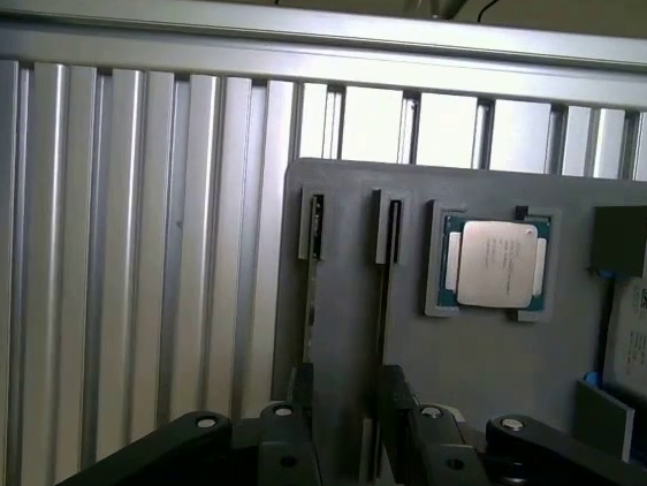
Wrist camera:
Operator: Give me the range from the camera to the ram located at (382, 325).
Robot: 22.6 cm
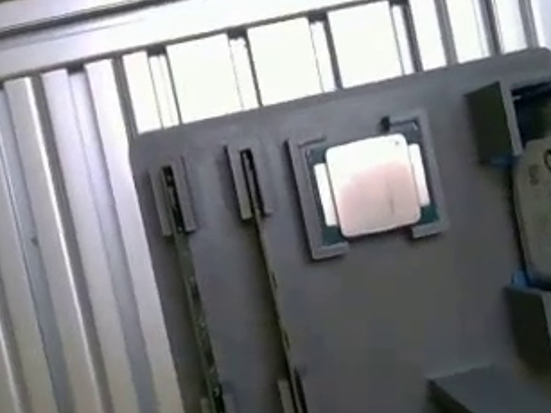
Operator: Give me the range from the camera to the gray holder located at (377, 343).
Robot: 34.3 cm
